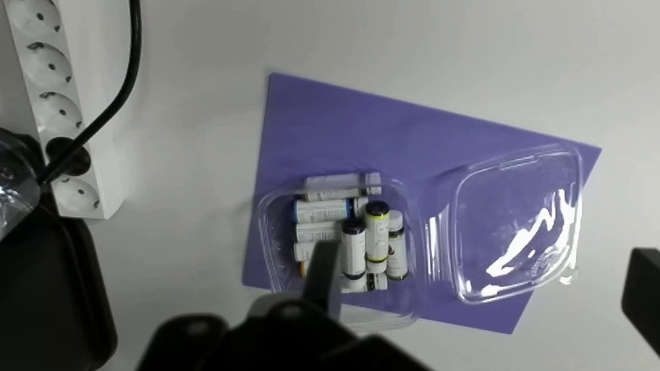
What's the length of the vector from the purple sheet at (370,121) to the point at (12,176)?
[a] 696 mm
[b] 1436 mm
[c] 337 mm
c
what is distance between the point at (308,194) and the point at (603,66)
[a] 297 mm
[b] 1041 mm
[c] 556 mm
a
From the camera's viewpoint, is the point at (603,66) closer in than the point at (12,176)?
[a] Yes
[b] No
a
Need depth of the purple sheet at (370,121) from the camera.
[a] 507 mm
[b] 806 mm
a
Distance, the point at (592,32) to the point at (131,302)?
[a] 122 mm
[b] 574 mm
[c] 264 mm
b
